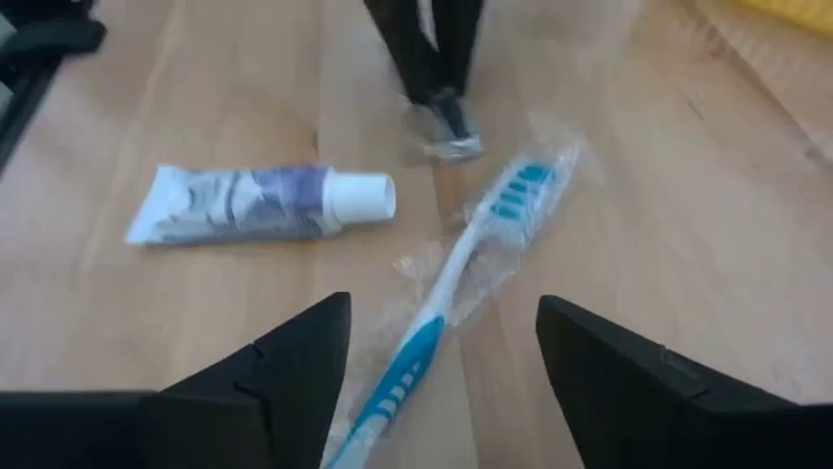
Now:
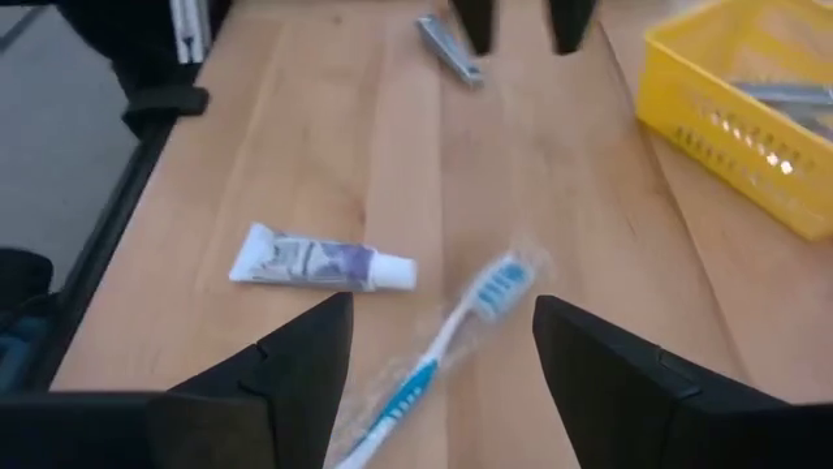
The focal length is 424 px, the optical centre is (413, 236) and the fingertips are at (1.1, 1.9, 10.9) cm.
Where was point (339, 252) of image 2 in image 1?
[275, 178]
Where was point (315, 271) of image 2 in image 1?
[245, 211]
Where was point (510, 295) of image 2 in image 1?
[541, 201]
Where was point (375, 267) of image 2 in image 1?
[333, 194]
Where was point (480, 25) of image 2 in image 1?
out of view
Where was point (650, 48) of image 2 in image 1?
out of view
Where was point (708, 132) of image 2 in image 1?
out of view
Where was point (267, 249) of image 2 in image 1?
[180, 196]
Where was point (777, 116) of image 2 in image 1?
out of view
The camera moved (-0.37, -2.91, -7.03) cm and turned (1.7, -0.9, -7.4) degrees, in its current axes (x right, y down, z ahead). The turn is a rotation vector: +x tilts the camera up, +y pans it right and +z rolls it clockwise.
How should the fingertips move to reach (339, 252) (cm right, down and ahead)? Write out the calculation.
Same point in image 1: (275, 178)
Lens distortion: small
Without the rotation = (275, 178) rotated by (-1.7, 0.9, 7.4) degrees = (291, 174)
Parallax in y = 174 - 252 = -78 px
Pixels from centre = 174 - 236 = -62 px
Depth = (focal length × move down - pixels from centre × move ahead) / parallax = (424 × (-2.91) - (-62) × (-7.03)) / (-78) = (-1233.84 - 435.86) / (-78) = -1669.7 / (-78) = 21.4 cm
Right of the camera = (x - centre x) × depth / focal length = (339 - 413) × 21.4 / 424 = -3.7 cm
Down from the camera = (y - centre y) × depth / focal length = (252 - 236) × 21.4 / 424 = 0.8 cm
Offset = (right, down, depth) - fingertips = (-3.7, 0.8, 21.4) - (1.1, 1.9, 10.9) = (-4.8, -1.1, 10.5) cm
Between the fingers? no
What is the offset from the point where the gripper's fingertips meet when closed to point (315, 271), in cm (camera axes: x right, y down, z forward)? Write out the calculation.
Same point in image 1: (245, 211)
Lens distortion: small
Without the rotation = (245, 211) rotated by (-1.7, 0.9, 7.4) degrees = (257, 203)
Parallax in y = 203 - 271 = -68 px
Pixels from centre = 203 - 236 = -33 px
Depth = (focal length × move down - pixels from centre × move ahead) / parallax = (424 × (-2.91) - (-33) × (-7.03)) / (-68) = (-1233.84 - 231.99) / (-68) = -1465.83 / (-68) = 21.6 cm
Right of the camera = (x - centre x) × depth / focal length = (315 - 413) × 21.6 / 424 = -5.0 cm
Down from the camera = (y - centre y) × depth / focal length = (271 - 236) × 21.6 / 424 = 1.8 cm
Offset = (right, down, depth) - fingertips = (-5.0, 1.8, 21.6) - (1.1, 1.9, 10.9) = (-6.1, -0.1, 10.7) cm
Between the fingers? no
